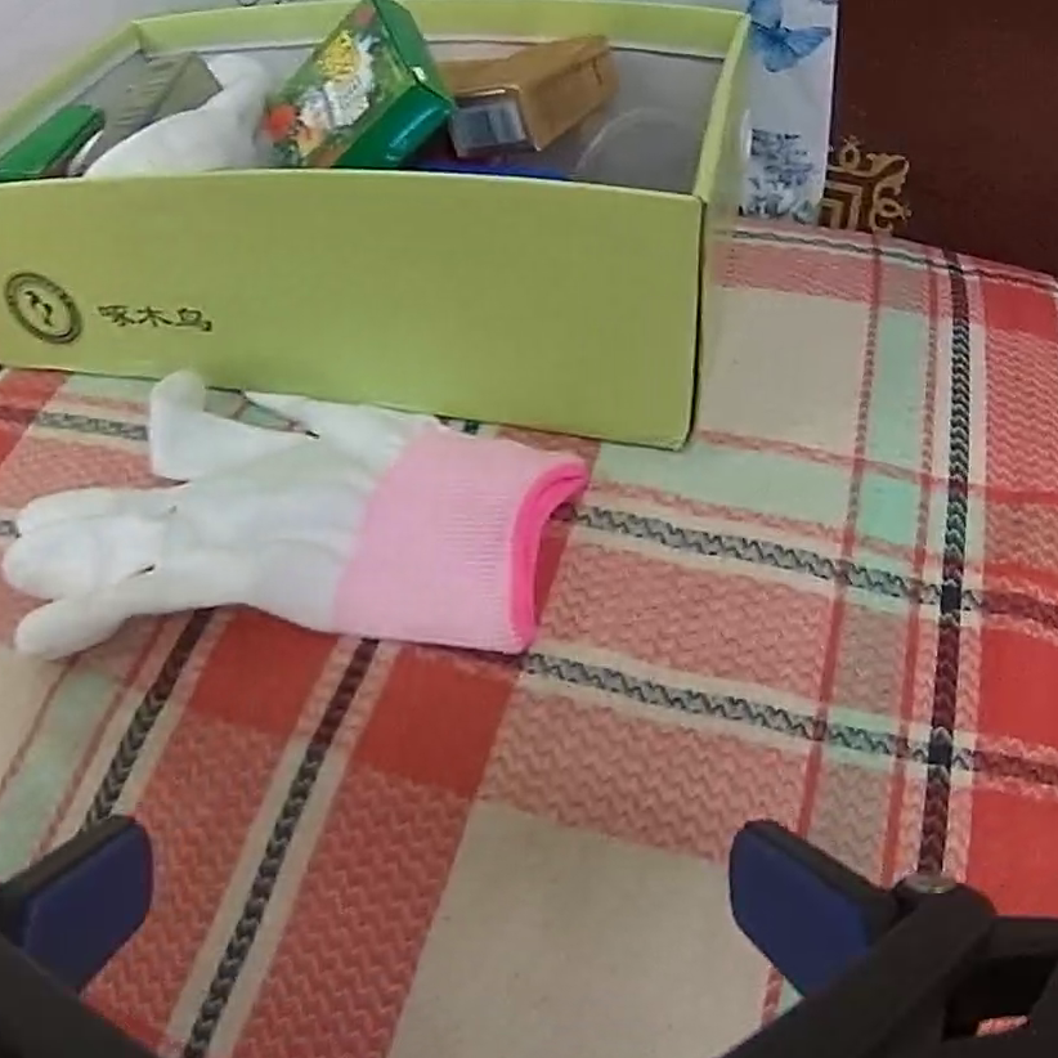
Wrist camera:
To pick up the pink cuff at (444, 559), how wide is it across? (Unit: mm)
~52 millimetres
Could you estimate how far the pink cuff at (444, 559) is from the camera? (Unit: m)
~0.257 metres
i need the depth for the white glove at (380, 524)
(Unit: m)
~0.268 metres
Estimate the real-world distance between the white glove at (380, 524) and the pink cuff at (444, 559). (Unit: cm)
~2.3 centimetres
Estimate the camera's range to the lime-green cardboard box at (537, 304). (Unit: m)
~0.253 metres
